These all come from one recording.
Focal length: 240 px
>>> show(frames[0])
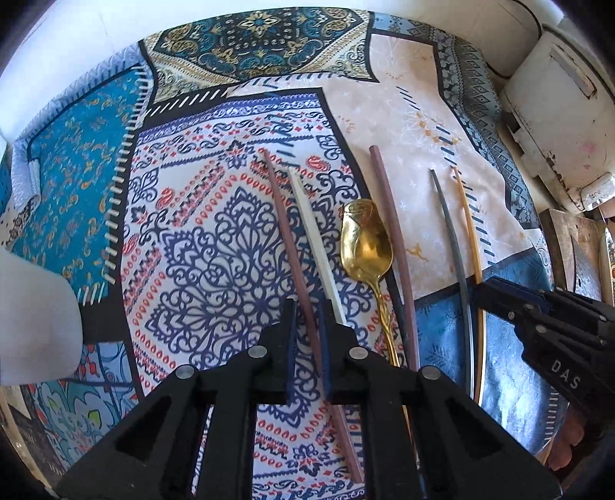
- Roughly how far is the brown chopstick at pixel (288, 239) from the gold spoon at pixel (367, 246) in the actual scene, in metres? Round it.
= 0.05
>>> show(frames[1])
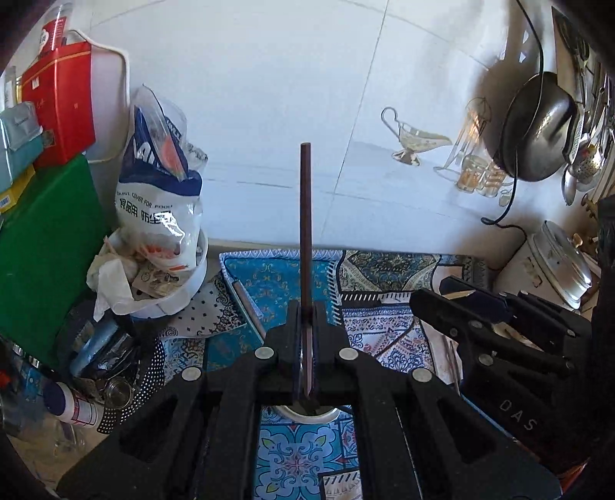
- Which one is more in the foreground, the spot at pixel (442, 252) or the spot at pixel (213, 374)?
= spot at pixel (213, 374)
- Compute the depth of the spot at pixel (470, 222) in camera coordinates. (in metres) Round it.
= 0.42
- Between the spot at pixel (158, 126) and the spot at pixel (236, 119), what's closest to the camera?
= spot at pixel (158, 126)
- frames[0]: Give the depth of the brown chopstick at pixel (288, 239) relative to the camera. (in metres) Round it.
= 0.14
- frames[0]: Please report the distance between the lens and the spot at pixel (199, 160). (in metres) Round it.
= 0.15
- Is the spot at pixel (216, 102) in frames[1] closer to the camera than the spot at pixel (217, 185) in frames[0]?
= no
